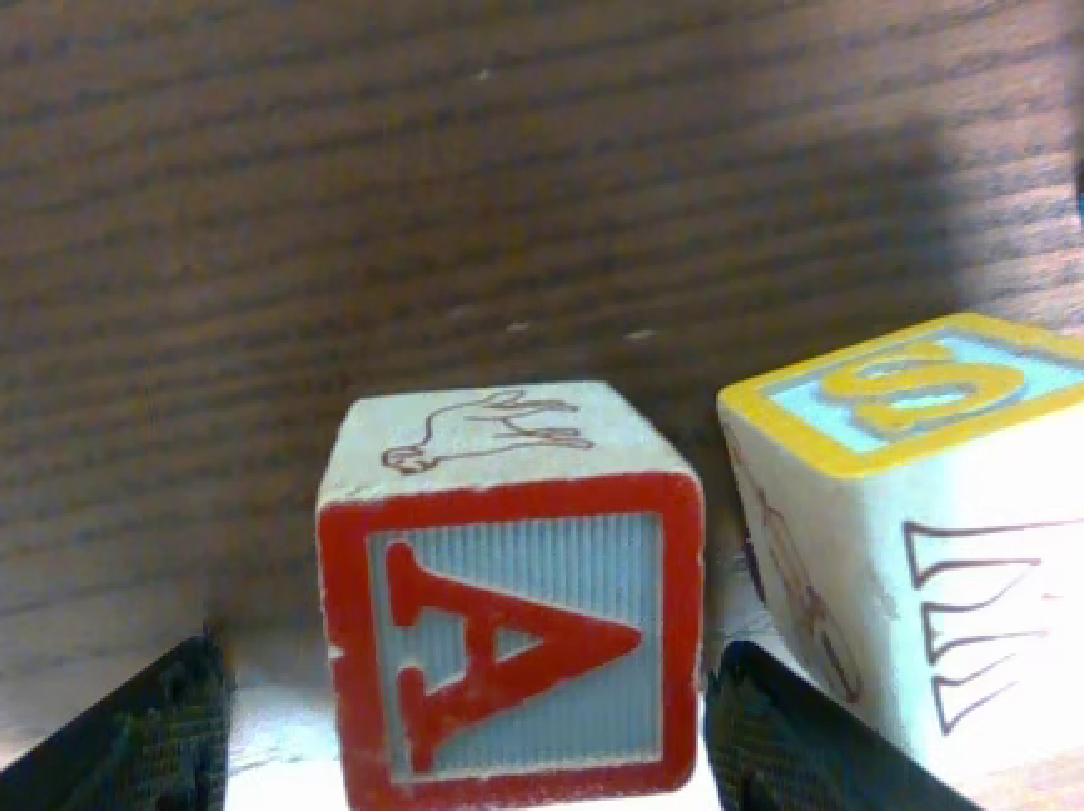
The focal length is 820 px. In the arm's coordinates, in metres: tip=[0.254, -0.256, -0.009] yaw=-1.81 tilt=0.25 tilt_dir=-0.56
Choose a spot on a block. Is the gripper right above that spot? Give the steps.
Block: at (509, 496)
Going straight down, the gripper lands at: (461, 683)
Gap right in the picture ≈ 0.001 m
Gap up in the picture ≈ 0.033 m
Picture right, in the arm's axes = (cos(yaw), sin(yaw)) = (cos(-1.81), sin(-1.81)) = (-0.237, -0.972)
Picture up, in the arm's axes = (-sin(yaw), cos(yaw)) = (0.972, -0.237)
Move = gap right * picture right + gap up * picture up = 0.001 * (-0.237, -0.972) + 0.033 * (0.972, -0.237) = (0.032, -0.009) m
Goal = tip + move = (0.254, -0.256) + (0.032, -0.009) = (0.286, -0.265) m
Distance to move = sqrt(0.032^2 + (-0.009)^2) = 0.033 m
Lined up (within 0.02 m)? 0.033 >= 0.02, so no
